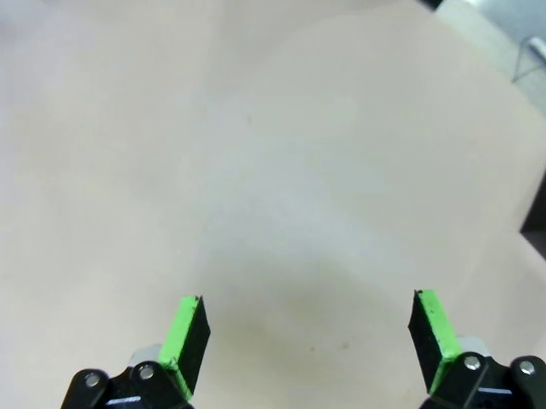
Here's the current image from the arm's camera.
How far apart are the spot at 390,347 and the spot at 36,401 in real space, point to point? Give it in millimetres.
roughly 320 millimetres
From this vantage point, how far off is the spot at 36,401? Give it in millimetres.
Its depth is about 249 millimetres.
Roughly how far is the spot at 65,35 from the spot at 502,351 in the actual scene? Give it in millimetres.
Close to 511 millimetres.
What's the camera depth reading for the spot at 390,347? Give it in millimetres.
277 millimetres, roughly.
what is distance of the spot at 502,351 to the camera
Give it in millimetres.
It's roughly 282 millimetres from the lens.
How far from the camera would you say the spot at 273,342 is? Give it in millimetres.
Somewhere near 271 millimetres.
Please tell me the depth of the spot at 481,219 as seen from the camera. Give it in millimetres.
Around 293 millimetres.
